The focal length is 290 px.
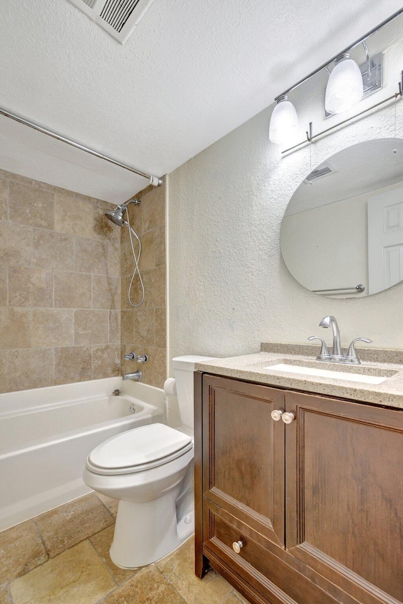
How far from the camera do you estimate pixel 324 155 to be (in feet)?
4.34

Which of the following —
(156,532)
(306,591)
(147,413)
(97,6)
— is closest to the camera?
(306,591)

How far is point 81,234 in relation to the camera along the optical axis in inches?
103

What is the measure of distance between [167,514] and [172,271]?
1.53 m

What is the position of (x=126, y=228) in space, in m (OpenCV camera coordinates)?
(-0.73, -0.72, 2.79)

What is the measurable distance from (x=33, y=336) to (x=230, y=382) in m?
1.98

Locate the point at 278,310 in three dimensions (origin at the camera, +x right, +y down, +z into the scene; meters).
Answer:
(0.40, 0.04, 1.49)

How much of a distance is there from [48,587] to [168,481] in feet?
1.98

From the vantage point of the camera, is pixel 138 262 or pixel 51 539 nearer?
pixel 51 539

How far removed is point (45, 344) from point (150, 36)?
2.18 metres

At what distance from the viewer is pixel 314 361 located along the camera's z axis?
3.87 feet

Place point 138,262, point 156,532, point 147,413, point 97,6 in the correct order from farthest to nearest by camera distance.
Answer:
point 138,262 → point 147,413 → point 156,532 → point 97,6

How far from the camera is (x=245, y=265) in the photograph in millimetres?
1664

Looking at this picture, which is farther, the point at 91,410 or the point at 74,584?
the point at 91,410

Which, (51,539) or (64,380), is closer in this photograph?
(51,539)

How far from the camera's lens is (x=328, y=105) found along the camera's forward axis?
122cm

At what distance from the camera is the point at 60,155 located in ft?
6.57

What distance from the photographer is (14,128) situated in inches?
68.1

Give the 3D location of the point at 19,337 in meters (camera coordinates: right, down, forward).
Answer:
(-1.45, 0.28, 2.26)

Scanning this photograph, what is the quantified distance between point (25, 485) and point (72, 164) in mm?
2116

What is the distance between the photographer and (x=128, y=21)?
44.4 inches

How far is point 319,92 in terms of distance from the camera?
4.43 ft

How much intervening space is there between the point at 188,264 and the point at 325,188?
1042mm
